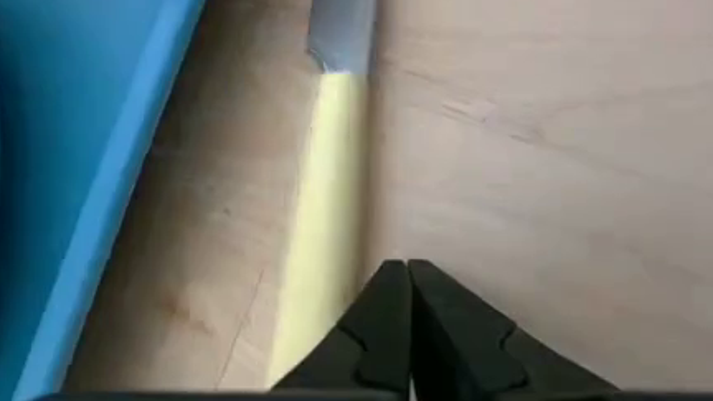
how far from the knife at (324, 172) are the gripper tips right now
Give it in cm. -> Looks like 3 centimeters.
